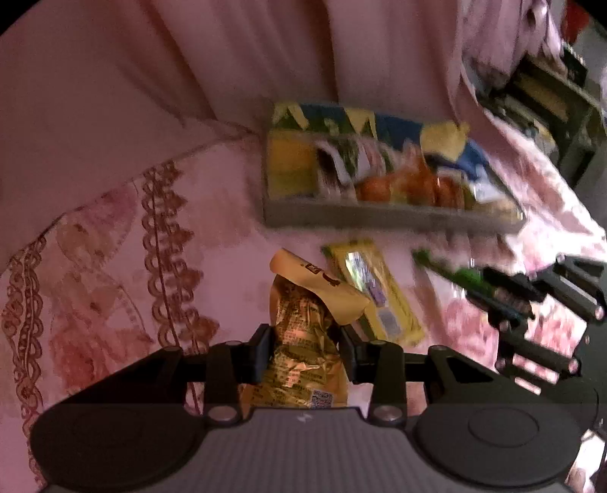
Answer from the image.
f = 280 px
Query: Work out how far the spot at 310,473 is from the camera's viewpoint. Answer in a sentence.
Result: The estimated depth of the spot at 310,473 from the camera is 4.1 cm.
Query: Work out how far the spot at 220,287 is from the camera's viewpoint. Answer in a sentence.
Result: The estimated depth of the spot at 220,287 from the camera is 22.8 cm.
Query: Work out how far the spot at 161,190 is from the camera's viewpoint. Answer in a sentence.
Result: The estimated depth of the spot at 161,190 from the camera is 27.8 cm.
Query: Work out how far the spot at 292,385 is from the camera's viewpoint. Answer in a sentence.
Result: The estimated depth of the spot at 292,385 from the camera is 13.3 cm.
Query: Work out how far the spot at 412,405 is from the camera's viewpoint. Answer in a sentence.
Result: The estimated depth of the spot at 412,405 from the camera is 18.5 cm.
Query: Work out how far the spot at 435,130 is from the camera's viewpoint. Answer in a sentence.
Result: The estimated depth of the spot at 435,130 from the camera is 43.9 cm.
